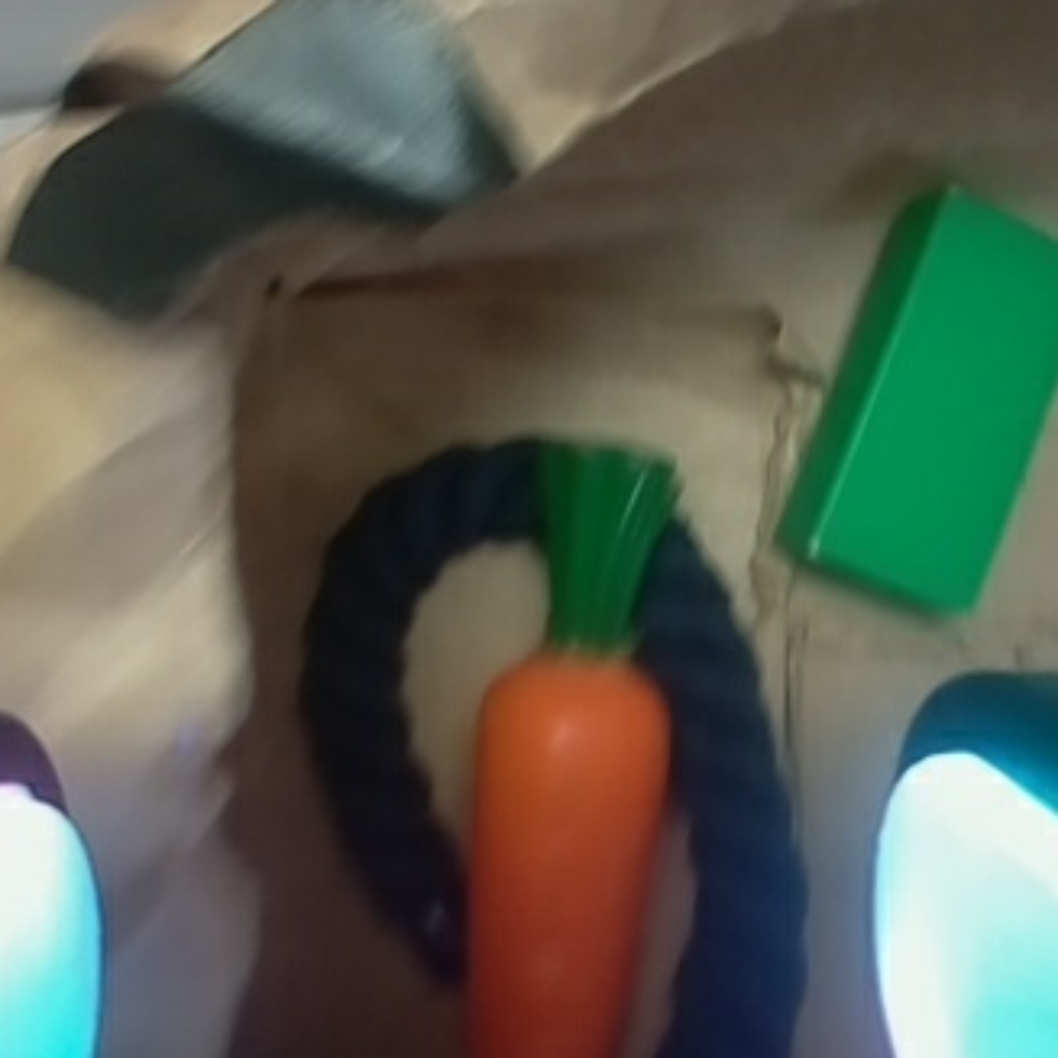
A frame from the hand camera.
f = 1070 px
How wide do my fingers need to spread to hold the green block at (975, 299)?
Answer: 3.1 cm
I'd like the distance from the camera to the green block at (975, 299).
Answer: 16.1 cm
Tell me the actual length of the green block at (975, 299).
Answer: 6.1 cm
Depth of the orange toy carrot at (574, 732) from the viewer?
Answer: 15.0 cm
